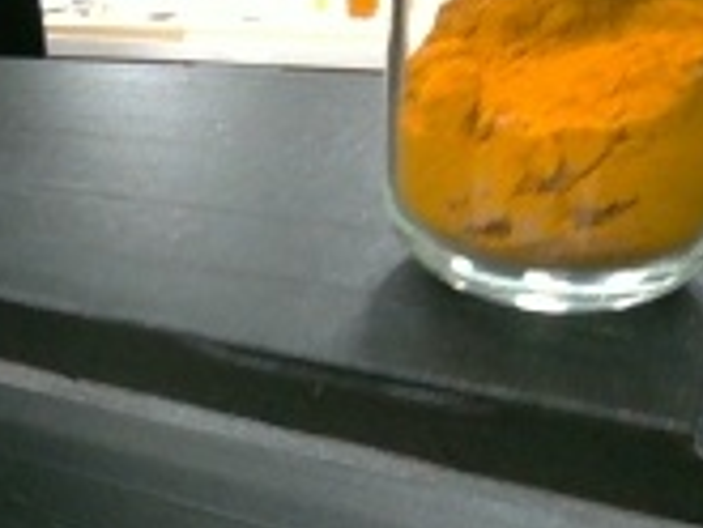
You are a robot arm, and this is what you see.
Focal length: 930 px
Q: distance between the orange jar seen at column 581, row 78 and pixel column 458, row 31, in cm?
About 2.2cm

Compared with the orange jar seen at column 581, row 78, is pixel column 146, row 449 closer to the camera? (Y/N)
N

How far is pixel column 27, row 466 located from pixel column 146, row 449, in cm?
About 5.1cm

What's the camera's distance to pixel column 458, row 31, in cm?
About 16.2cm

